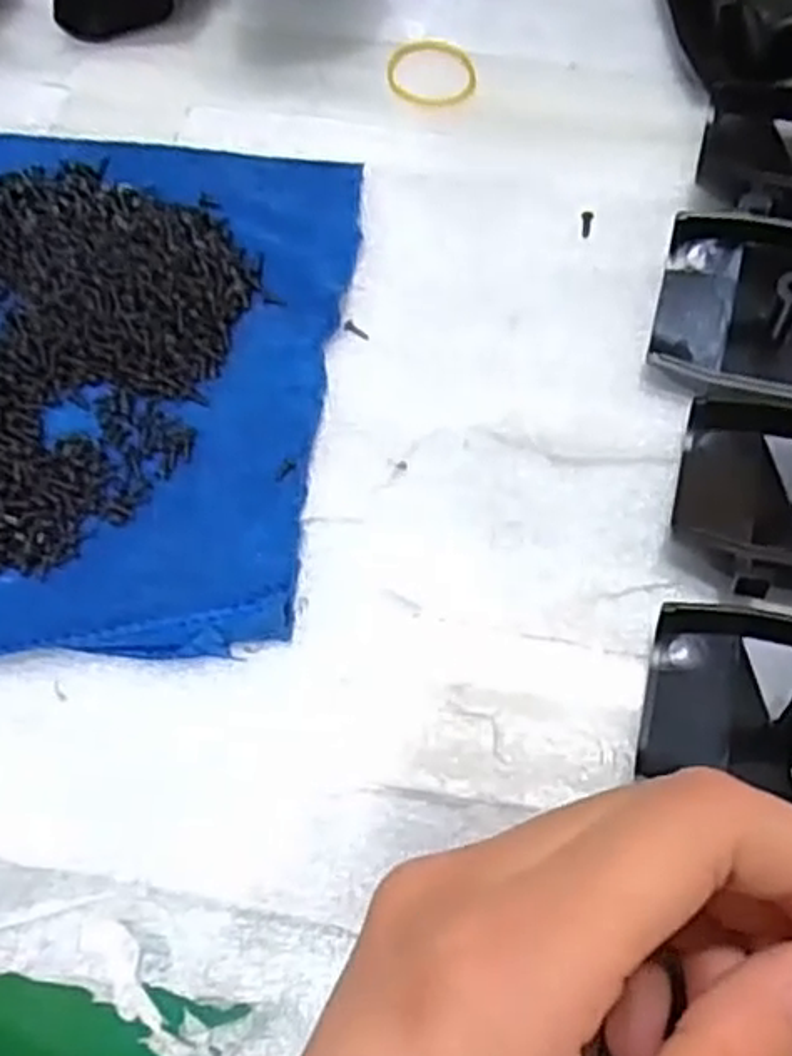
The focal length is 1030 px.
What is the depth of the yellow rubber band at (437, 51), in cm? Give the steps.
Opposite edges: (385, 73), (476, 73)
Real size: about 3.0 cm
Size in the image = 476 - 385 = 91 px
Depth = focal length * real size / size in the image = 1030 * 3.0 / 91 = 34.0 cm
